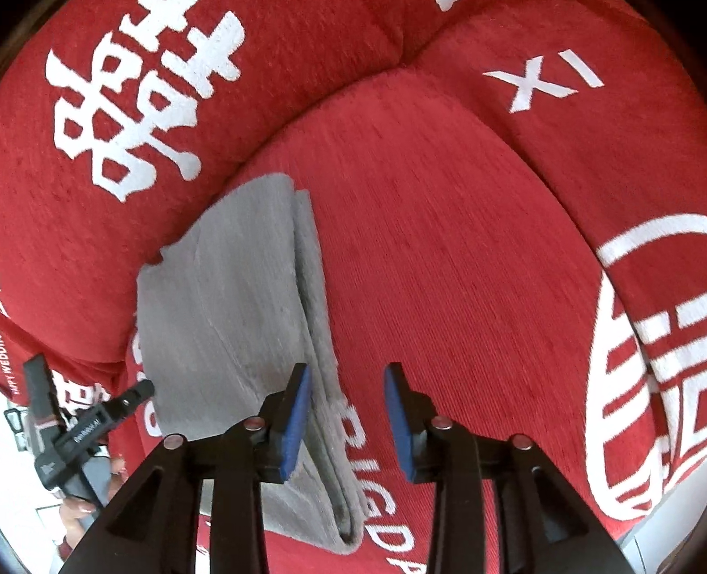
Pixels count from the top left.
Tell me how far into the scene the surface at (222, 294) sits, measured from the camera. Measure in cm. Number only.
17.0

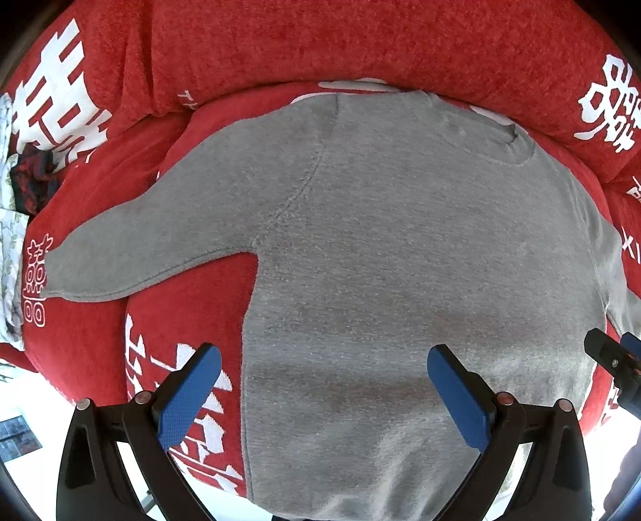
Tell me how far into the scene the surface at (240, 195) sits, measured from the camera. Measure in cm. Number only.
19.8

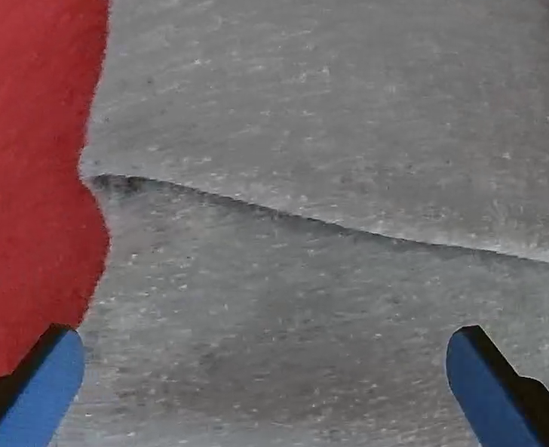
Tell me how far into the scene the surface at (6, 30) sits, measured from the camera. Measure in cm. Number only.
15.1

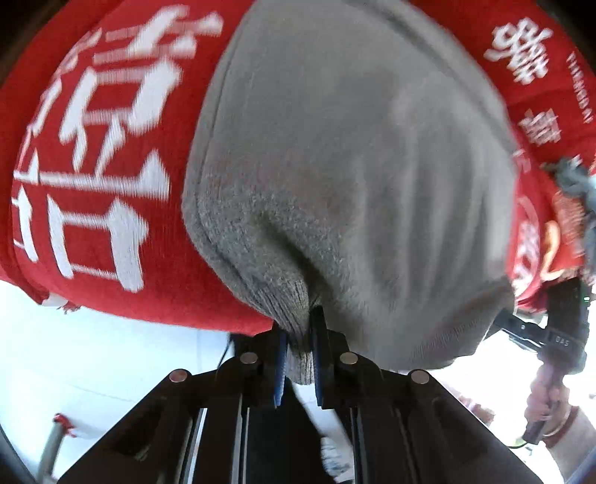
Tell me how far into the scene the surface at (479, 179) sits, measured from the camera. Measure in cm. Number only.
15.1

